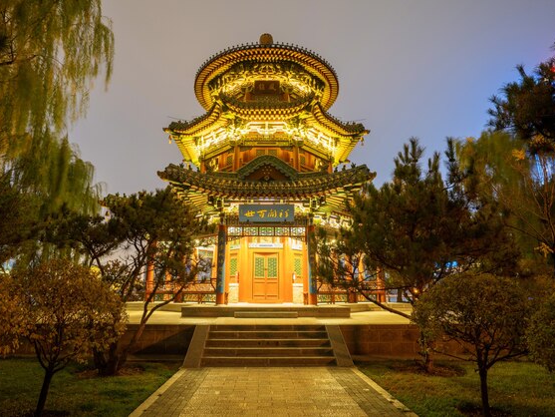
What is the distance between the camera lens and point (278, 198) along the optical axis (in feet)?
50.6

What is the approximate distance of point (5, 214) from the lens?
27.3 feet

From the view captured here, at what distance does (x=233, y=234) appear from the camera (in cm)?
1560

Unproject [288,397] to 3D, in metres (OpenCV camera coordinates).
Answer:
(0.18, 3.12, 6.39)

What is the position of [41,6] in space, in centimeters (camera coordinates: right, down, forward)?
(-486, -415, 778)

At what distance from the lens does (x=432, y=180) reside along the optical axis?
26.9 ft

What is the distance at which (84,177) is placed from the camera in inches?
588

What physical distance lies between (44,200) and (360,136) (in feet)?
46.6

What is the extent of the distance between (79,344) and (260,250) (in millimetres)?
11406

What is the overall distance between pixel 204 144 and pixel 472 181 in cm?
1417

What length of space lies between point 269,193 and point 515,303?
34.6 feet

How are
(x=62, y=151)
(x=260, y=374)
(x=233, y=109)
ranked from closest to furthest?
(x=260, y=374), (x=62, y=151), (x=233, y=109)

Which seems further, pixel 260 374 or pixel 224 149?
pixel 224 149

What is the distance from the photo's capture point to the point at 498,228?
7.82 meters

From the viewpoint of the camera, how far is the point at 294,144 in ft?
59.5

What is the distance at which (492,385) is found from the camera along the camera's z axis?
297 inches

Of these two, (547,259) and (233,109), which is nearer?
(547,259)

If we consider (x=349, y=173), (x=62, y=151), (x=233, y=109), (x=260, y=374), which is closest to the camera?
(x=260, y=374)

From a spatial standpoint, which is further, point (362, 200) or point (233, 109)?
point (233, 109)

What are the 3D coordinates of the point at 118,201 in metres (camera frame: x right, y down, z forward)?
(-3.55, -0.17, 8.48)

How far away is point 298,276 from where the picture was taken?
1674 cm

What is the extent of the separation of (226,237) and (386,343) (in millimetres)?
7497

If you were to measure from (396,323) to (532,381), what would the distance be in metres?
3.56
